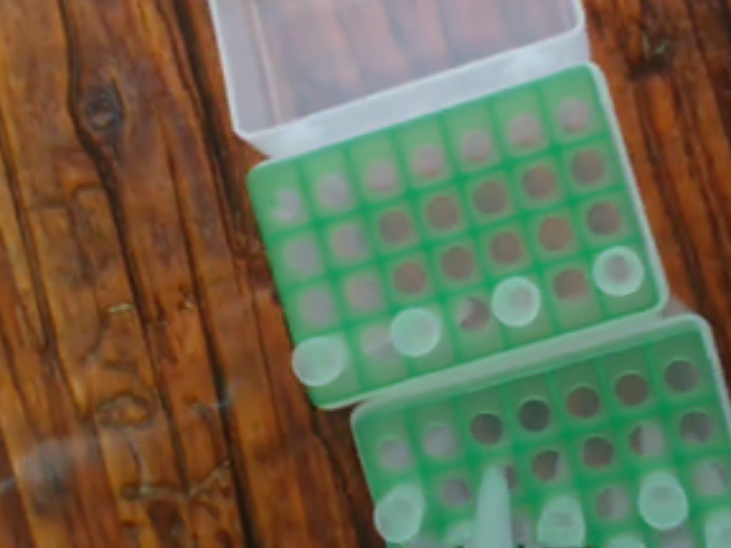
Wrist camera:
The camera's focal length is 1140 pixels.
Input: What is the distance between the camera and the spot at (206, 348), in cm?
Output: 54.2
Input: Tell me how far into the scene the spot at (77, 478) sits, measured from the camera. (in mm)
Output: 561
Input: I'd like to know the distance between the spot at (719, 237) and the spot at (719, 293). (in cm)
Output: 2.5
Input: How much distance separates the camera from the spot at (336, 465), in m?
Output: 0.535
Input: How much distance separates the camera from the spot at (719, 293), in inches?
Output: 19.3
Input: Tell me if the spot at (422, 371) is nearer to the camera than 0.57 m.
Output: yes
